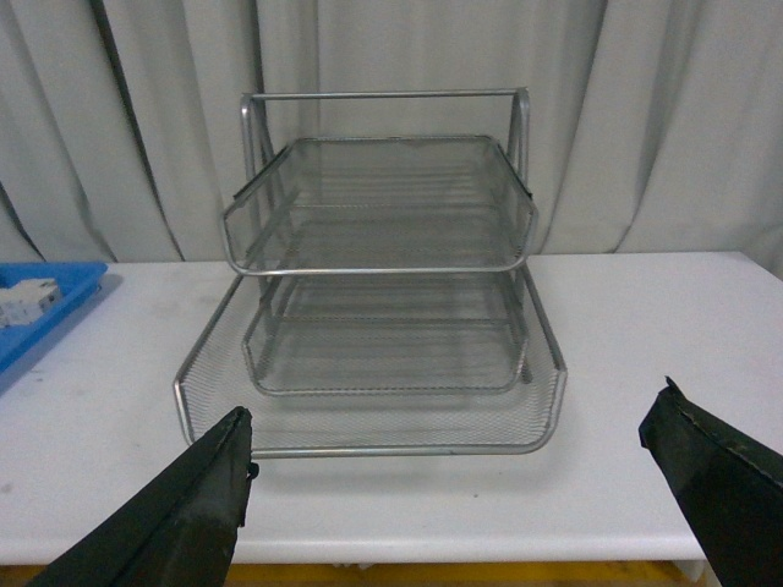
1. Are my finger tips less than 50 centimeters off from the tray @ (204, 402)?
Yes.
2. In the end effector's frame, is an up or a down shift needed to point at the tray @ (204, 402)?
Down.
